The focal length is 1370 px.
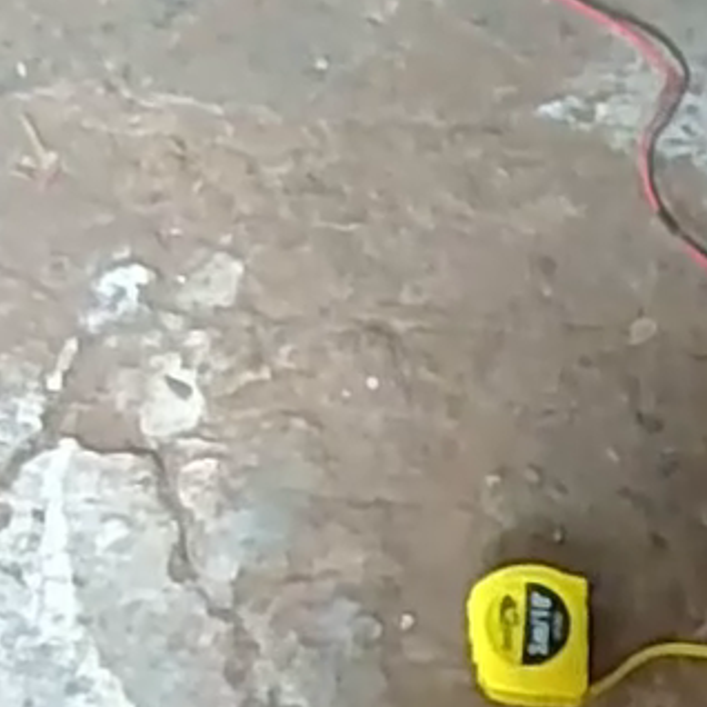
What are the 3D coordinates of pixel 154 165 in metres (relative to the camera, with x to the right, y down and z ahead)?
(-0.135, -0.128, 0.931)

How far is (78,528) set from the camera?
2.578 feet

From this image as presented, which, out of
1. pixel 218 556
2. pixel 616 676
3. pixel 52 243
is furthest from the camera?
pixel 52 243

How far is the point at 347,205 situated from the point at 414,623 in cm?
28.5

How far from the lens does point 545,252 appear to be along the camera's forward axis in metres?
0.856

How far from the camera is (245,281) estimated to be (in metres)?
0.873

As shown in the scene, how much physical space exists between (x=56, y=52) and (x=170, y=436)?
1.122ft

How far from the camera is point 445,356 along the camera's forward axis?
82.2 cm

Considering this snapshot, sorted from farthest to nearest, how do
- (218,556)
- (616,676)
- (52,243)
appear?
(52,243) → (218,556) → (616,676)

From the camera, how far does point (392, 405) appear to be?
81.0 cm

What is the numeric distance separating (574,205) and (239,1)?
12.42 inches

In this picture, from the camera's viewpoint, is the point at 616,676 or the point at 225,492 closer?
the point at 616,676

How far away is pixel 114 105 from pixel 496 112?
0.272 meters

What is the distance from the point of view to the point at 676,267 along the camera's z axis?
0.834 metres

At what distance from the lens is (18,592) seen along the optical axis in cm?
76.5

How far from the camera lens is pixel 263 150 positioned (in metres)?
0.925

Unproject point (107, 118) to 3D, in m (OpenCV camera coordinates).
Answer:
(-0.173, -0.165, 0.961)

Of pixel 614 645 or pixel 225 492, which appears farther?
pixel 225 492

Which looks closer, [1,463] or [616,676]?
[616,676]

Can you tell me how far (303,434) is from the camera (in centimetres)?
80.9

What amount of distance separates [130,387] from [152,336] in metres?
0.037

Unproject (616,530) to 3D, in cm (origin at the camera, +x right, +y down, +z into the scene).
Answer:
(14.1, 9.3, 74.4)

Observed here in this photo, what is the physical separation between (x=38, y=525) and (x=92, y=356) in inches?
4.44
